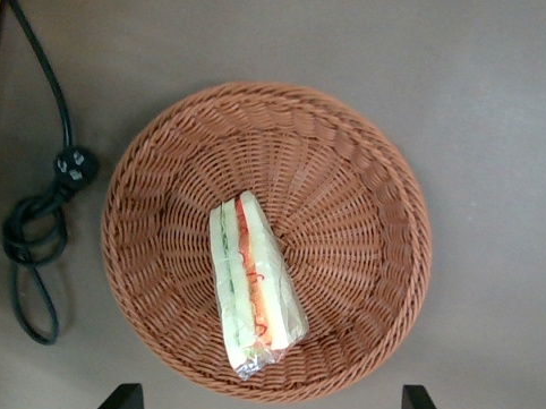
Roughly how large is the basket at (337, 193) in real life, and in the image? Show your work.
Real size ≈ 28.7 cm
Edges: (102, 242), (429, 242)
Size in the image = 429 - 102 = 327 px
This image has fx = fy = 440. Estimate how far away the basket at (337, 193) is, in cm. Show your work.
Distance = focal length × real size / size in the image = 440 × 28.7 / 327 = 38.6 cm
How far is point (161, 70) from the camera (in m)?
0.399
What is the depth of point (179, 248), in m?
0.432
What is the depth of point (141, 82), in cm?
40.3
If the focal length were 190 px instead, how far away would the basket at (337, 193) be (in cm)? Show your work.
Distance = focal length × real size / size in the image = 190 × 28.7 / 327 = 16.7 cm
